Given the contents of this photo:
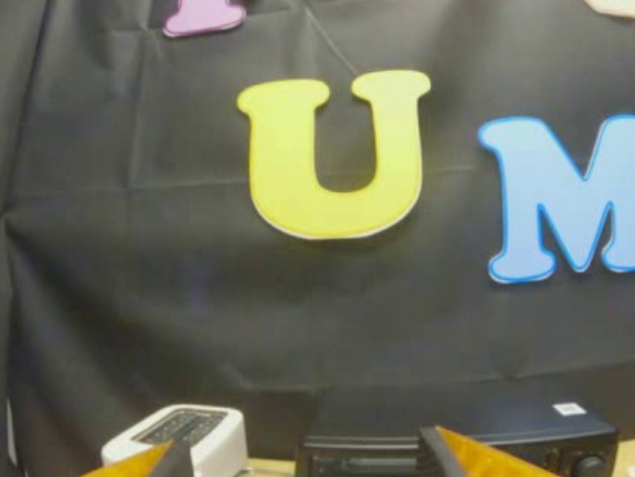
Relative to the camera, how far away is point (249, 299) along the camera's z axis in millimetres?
845

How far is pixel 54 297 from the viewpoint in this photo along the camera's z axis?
87.1cm

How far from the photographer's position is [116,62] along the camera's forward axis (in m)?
0.981

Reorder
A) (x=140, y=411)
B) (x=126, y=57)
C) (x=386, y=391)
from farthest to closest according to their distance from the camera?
(x=126, y=57), (x=140, y=411), (x=386, y=391)

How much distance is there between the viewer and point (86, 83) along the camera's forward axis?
0.965 m

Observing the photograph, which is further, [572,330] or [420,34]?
[420,34]

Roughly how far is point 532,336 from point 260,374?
47.4 centimetres

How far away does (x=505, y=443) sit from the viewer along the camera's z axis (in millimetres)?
437

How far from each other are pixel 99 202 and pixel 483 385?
2.551 feet

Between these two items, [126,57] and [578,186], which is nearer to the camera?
[578,186]

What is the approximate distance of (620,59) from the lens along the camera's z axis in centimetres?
80.6

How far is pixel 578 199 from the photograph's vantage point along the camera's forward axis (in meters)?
0.783

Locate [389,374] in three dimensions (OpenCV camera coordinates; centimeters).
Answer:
(12.3, 26.1, 79.5)

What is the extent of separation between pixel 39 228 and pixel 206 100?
0.448 meters

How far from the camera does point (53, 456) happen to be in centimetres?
83.8

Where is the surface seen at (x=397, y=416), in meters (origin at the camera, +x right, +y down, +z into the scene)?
(0.099, 0.246, 0.559)

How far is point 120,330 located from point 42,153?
457 mm
